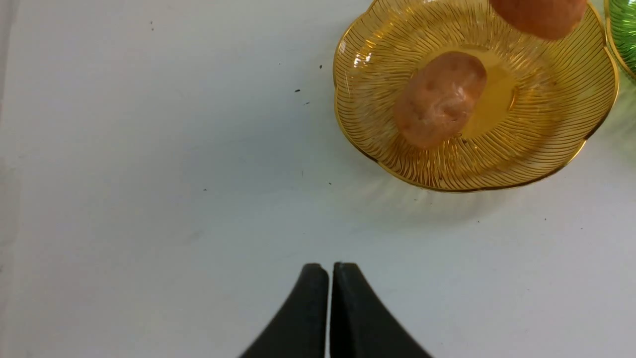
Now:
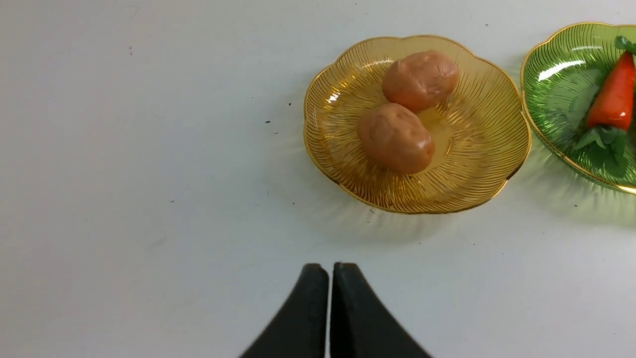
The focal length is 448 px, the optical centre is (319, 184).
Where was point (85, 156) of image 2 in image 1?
[117, 148]
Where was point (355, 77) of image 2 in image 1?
[393, 24]
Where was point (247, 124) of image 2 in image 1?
[276, 95]
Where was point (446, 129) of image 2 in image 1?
[509, 76]
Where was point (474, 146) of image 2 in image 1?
[545, 95]
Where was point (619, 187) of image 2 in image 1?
out of view
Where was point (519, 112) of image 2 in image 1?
[603, 47]
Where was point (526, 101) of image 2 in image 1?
[612, 30]
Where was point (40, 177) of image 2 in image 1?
[78, 174]
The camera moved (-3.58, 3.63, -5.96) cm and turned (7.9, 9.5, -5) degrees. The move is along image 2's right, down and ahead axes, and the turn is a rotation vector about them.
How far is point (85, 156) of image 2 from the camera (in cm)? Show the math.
Match in image 1: (117, 148)
Lens distortion: small
With the camera's turn undone = (117, 148) rotated by (-7.9, -9.5, 5) degrees = (22, 187)
Parallax in x = 22 − 85 = -63 px
Pixels from centre = 22 − 319 = -297 px
Depth = (focal length × move right − pixels from centre × move ahead) ÷ parallax = (448 × (-3.58) − (-297) × (-5.96)) ÷ (-63) = (-1603.84 − 1770.12) ÷ (-63) = -3373.96 ÷ (-63) = 53.6 cm
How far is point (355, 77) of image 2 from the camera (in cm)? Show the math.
Match in image 1: (393, 24)
Lens distortion: small
With the camera's turn undone = (393, 24) rotated by (-7.9, -9.5, 5) degrees = (327, 96)
Parallax in x = 327 − 355 = -28 px
Pixels from centre = 327 − 319 = 8 px
Depth = (focal length × move right − pixels from centre × move ahead) ÷ parallax = (448 × (-3.58) − 8 × (-5.96)) ÷ (-28) = (-1603.84 − (-47.68)) ÷ (-28) = -1556.16 ÷ (-28) = 55.6 cm
